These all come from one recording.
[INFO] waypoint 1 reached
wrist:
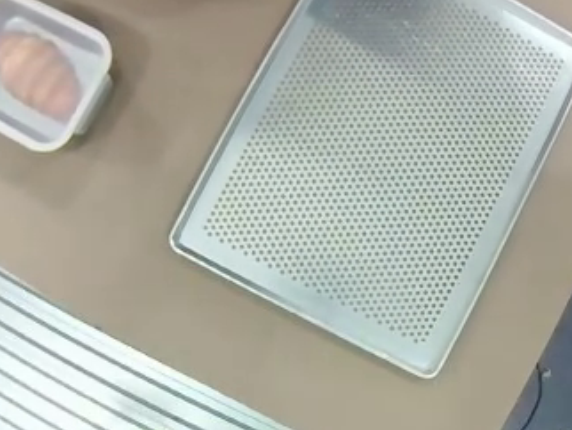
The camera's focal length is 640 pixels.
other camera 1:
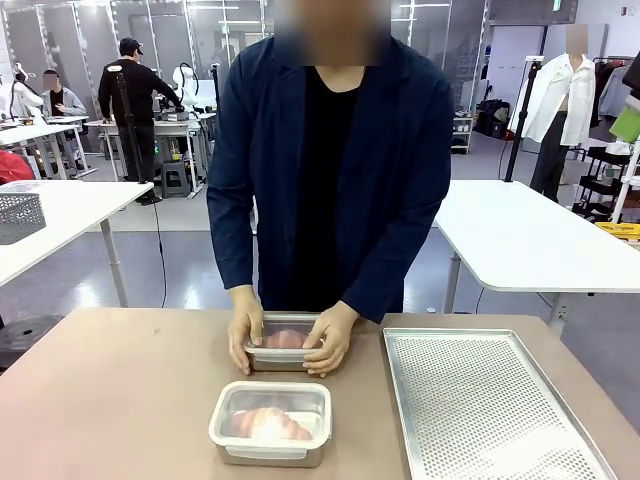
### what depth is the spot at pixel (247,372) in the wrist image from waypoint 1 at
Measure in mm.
645

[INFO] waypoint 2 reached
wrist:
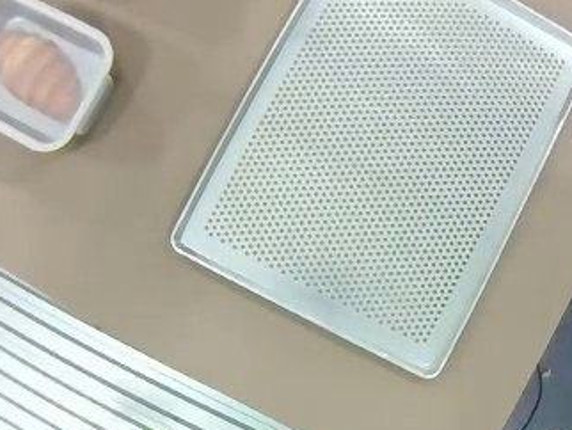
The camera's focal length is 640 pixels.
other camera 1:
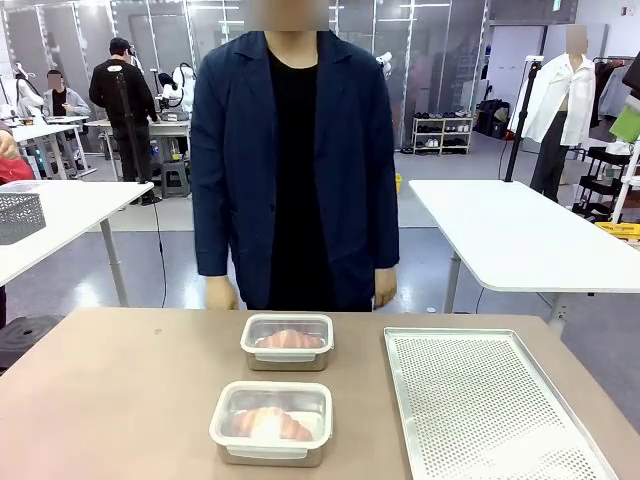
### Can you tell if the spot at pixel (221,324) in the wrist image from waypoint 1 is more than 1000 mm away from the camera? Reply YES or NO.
NO.

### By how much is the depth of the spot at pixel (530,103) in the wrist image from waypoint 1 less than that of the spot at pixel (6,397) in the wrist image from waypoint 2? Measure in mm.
150

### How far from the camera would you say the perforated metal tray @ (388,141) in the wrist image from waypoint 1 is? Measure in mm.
651

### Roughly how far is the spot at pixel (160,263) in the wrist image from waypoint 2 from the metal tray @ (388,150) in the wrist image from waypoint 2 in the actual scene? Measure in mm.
261

